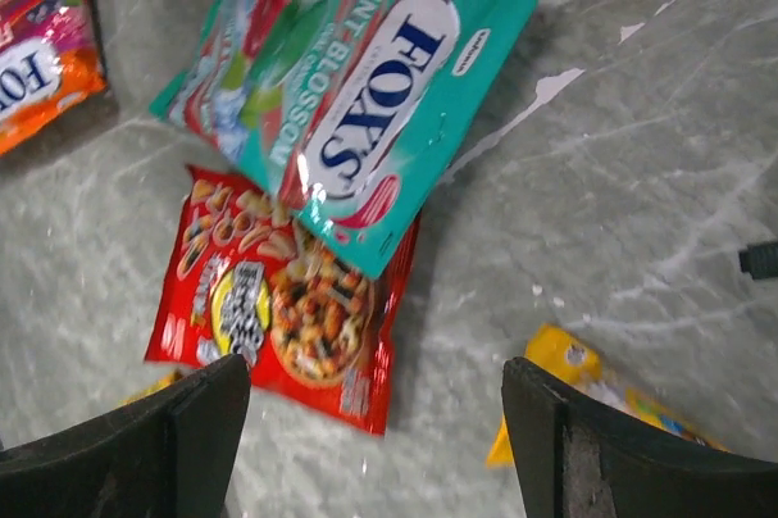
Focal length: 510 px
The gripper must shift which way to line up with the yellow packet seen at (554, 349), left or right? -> In the photo, the yellow packet seen at (554, 349) is found to the right of the gripper.
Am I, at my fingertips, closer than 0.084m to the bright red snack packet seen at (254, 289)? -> Nope.
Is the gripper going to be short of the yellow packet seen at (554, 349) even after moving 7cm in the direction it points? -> Nope.
